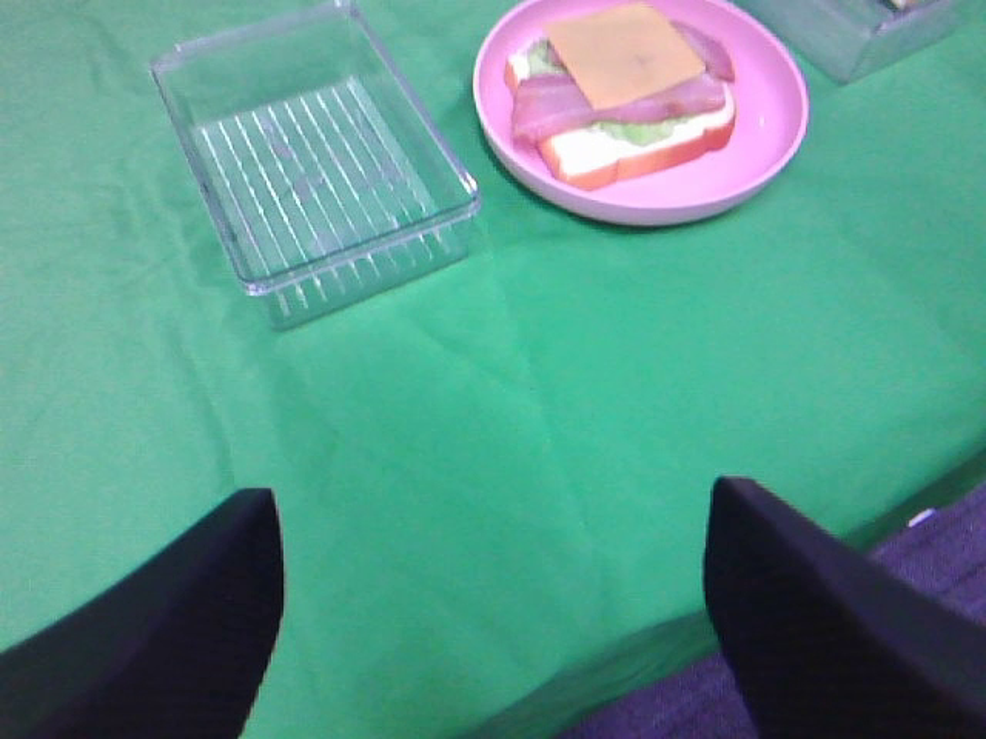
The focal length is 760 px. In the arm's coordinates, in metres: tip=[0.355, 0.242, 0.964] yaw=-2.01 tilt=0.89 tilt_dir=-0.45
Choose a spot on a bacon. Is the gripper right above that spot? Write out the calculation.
Bacon: at (552, 107)
Going straight down, the gripper lands at: (466, 688)
Gap right in the picture ≈ 0.046 m
Gap up in the picture ≈ 0.328 m
Picture right, in the arm's axes = (cos(yaw), sin(yaw)) = (cos(-2.01), sin(-2.01)) = (-0.425, -0.905)
Picture up, in the arm's axes = (-sin(yaw), cos(yaw)) = (0.905, -0.425)
Move = gap right · picture right + gap up · picture up = 0.046 · (-0.425, -0.905) + 0.328 · (0.905, -0.425) = (0.277, -0.181) m
Target = tip + move = (0.355, 0.242) + (0.277, -0.181) = (0.632, 0.061) m
Length of the move = √(0.277² + (-0.181)²) = 0.331 m
Lined up (within 0.02 m)? 0.331 ≥ 0.02, so no
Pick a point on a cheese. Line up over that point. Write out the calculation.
Cheese: at (624, 53)
Going straight down, the gripper lands at: (466, 688)
Gap right in the picture ≈ 0.095 m
Gap up in the picture ≈ 0.375 m
Picture right, in the arm's axes = (cos(yaw), sin(yaw)) = (cos(-2.01), sin(-2.01)) = (-0.425, -0.905)
Picture up, in the arm's axes = (-sin(yaw), cos(yaw)) = (0.905, -0.425)
Move = gap right · picture right + gap up · picture up = 0.095 · (-0.425, -0.905) + 0.375 · (0.905, -0.425) = (0.299, -0.245) m
Target = tip + move = (0.355, 0.242) + (0.299, -0.245) = (0.654, -0.003) m
Length of the move = √(0.299² + (-0.245)²) = 0.387 m
Lined up before the move (within 0.02 m)? 0.387 ≥ 0.02, so no
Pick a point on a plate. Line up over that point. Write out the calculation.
Plate: at (694, 191)
Going straight down, the gripper lands at: (466, 688)
Gap right in the picture ≈ 0.135 m
Gap up in the picture ≈ 0.282 m
Picture right, in the arm's axes = (cos(yaw), sin(yaw)) = (cos(-2.01), sin(-2.01)) = (-0.425, -0.905)
Picture up, in the arm's axes = (-sin(yaw), cos(yaw)) = (0.905, -0.425)
Move = gap right · picture right + gap up · picture up = 0.135 · (-0.425, -0.905) + 0.282 · (0.905, -0.425) = (0.198, -0.242) m
Target = tip + move = (0.355, 0.242) + (0.198, -0.242) = (0.553, 0.000) m
Length of the move = √(0.198² + (-0.242)²) = 0.313 m
Lined up before the move (within 0.02 m)? 0.313 ≥ 0.02, so no
